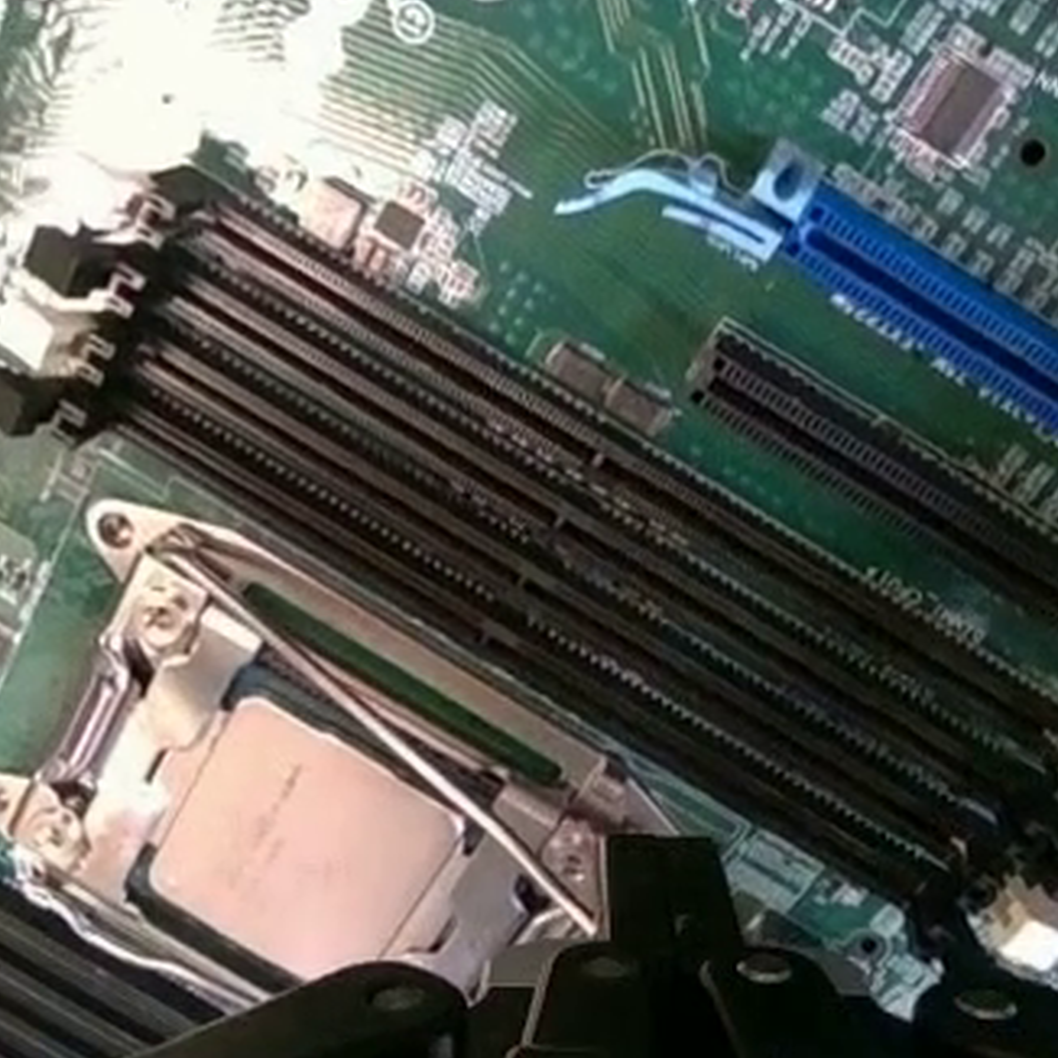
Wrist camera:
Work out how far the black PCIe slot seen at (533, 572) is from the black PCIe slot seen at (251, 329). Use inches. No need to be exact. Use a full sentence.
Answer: The distance of the black PCIe slot seen at (533, 572) from the black PCIe slot seen at (251, 329) is about 2in.
